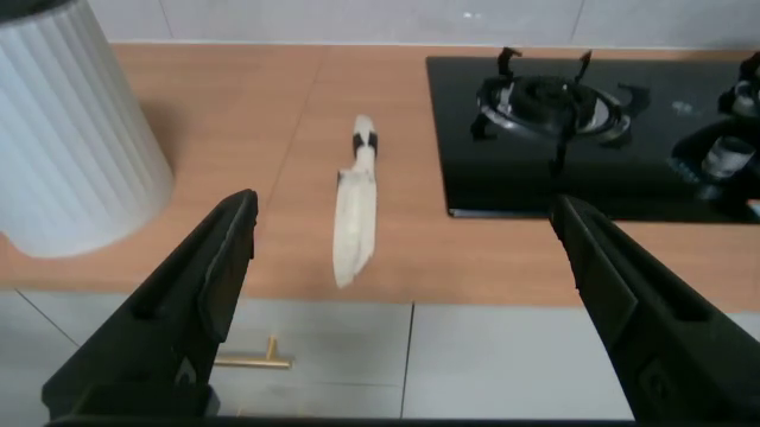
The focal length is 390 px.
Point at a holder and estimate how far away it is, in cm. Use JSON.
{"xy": [71, 131], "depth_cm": 31.0}
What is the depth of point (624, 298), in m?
0.09
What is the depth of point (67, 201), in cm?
32.6
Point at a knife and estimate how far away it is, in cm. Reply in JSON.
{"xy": [355, 203], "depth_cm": 37.1}
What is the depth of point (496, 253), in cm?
35.7
